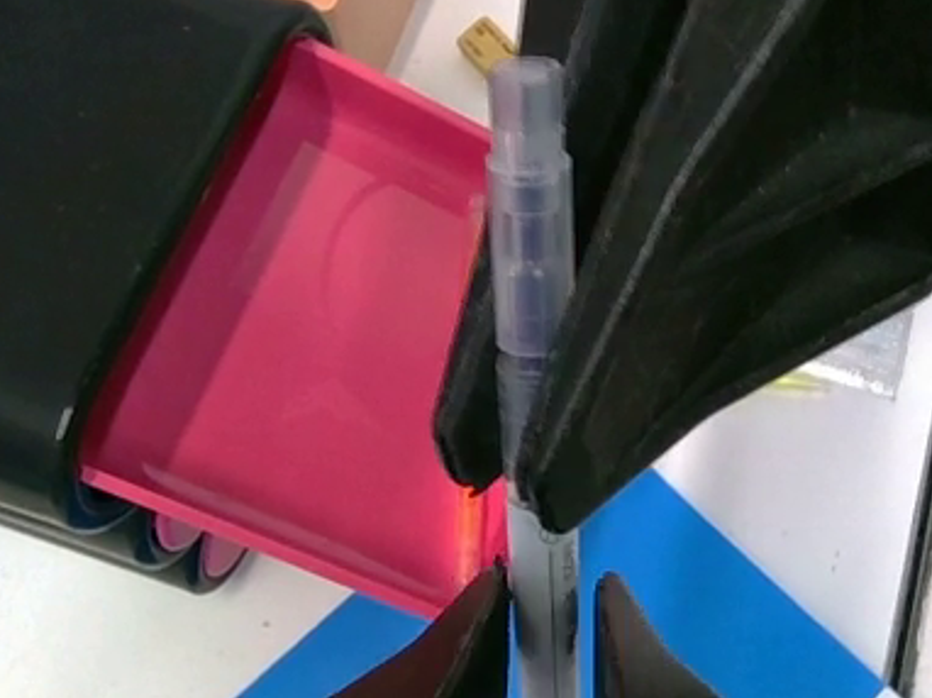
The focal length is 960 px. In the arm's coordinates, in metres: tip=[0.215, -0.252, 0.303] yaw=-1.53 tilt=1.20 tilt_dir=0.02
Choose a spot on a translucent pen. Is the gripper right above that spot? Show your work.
Translucent pen: pixel (528, 164)
Going straight down, the gripper lands at: (549, 588)
Gap right in the picture: about -0.003 m
Gap up in the picture: about 0.037 m
Picture right, in the arm's axes = (cos(yaw), sin(yaw)) = (cos(-1.53), sin(-1.53)) = (0.041, -0.999)
Picture up, in the arm's axes = (-sin(yaw), cos(yaw)) = (0.999, 0.041)
Move = gap right * picture right + gap up * picture up = -0.003 * (0.041, -0.999) + 0.037 * (0.999, 0.041) = (0.037, 0.005) m
New position = tip + move = (0.215, -0.252) + (0.037, 0.005) = (0.252, -0.247) m
Distance to move = sqrt(0.037^2 + 0.005^2) = 0.037 m
Lined up (within 0.02 m)? 0.037 >= 0.02, so no
